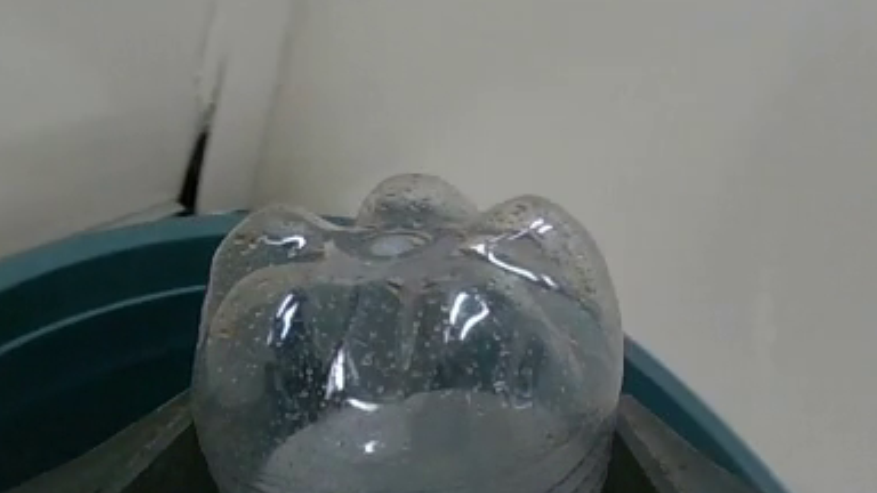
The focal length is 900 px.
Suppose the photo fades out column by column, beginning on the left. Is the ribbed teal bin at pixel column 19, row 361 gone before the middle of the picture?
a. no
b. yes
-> b
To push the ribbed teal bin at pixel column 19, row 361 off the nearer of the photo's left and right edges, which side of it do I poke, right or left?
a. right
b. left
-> a
